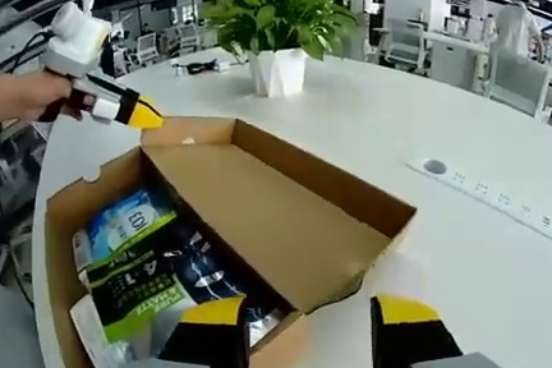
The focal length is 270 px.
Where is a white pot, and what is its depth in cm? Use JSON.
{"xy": [277, 70], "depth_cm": 62.3}
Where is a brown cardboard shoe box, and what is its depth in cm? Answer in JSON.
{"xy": [303, 222], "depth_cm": 25.7}
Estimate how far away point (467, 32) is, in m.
3.913
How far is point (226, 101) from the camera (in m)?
0.667
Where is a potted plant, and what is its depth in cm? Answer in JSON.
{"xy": [277, 19], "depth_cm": 52.0}
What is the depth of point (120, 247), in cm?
20.6
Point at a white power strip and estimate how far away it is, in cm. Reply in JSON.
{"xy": [479, 191], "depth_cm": 35.8}
